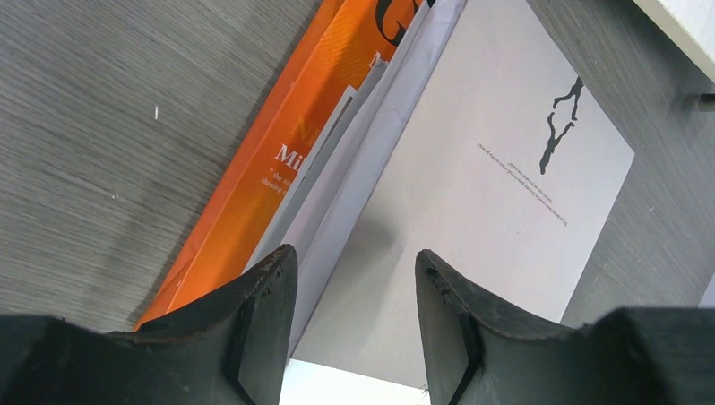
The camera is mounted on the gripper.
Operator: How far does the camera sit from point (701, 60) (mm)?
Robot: About 378 mm.
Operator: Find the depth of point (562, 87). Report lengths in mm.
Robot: About 202 mm.
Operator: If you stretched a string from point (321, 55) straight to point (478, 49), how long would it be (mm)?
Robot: About 85 mm.
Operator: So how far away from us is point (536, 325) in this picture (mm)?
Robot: About 69 mm.
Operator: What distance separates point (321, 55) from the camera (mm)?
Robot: About 210 mm.
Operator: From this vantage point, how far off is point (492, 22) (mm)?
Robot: About 169 mm.
